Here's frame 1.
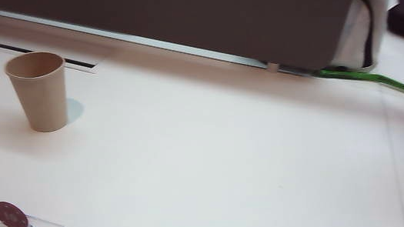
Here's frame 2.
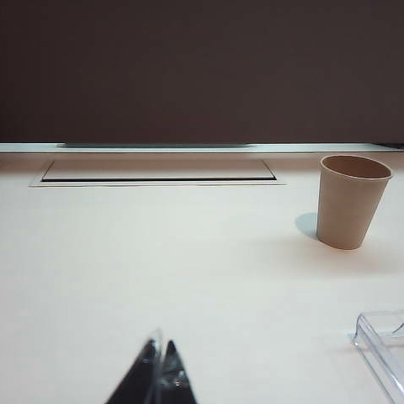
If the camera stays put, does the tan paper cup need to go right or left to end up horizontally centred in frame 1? Right.
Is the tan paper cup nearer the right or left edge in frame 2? Right.
